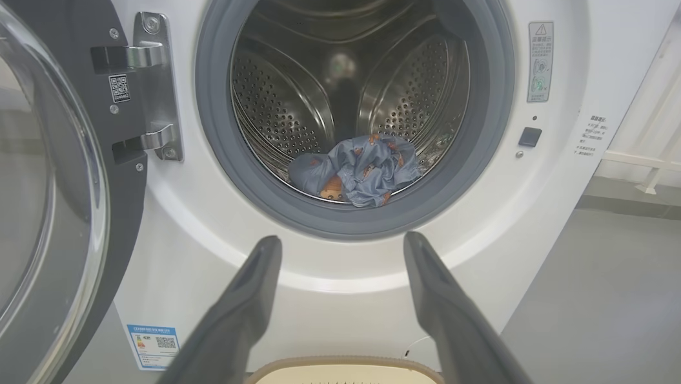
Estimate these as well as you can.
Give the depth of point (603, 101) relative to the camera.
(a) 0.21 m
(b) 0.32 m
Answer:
(b) 0.32 m
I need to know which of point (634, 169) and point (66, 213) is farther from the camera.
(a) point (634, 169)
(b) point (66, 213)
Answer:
(a) point (634, 169)
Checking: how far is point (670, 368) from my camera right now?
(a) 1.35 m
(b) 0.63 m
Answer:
(b) 0.63 m
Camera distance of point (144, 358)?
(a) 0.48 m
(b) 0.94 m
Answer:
(a) 0.48 m
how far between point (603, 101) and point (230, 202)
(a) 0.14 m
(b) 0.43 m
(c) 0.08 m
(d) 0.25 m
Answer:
(b) 0.43 m
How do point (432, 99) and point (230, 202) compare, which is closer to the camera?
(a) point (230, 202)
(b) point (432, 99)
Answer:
(a) point (230, 202)
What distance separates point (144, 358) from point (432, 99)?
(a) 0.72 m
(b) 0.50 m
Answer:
(a) 0.72 m
